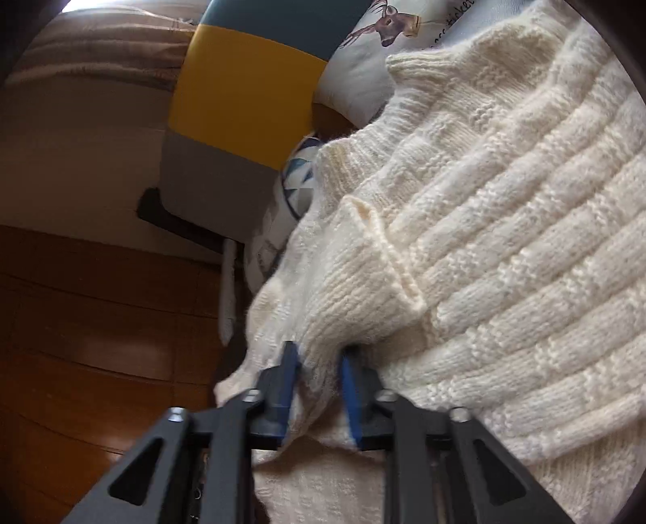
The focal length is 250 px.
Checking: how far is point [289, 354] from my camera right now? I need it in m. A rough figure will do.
0.11 metres
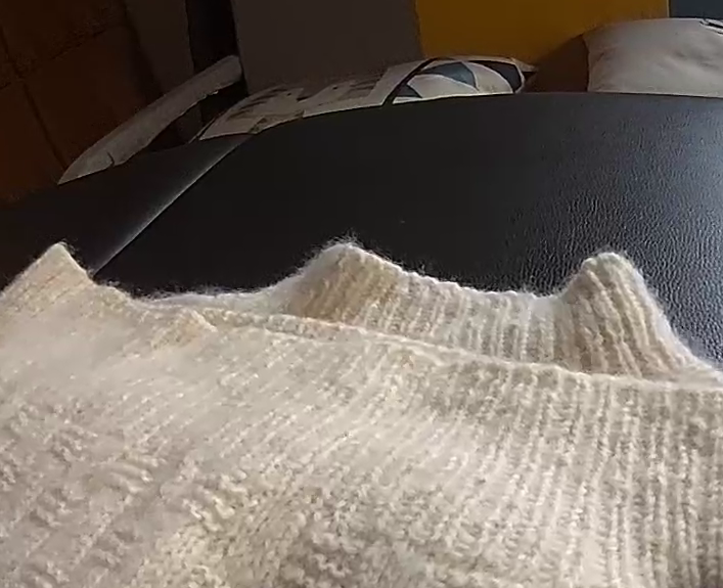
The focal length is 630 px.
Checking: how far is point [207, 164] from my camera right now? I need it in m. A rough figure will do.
0.53 metres
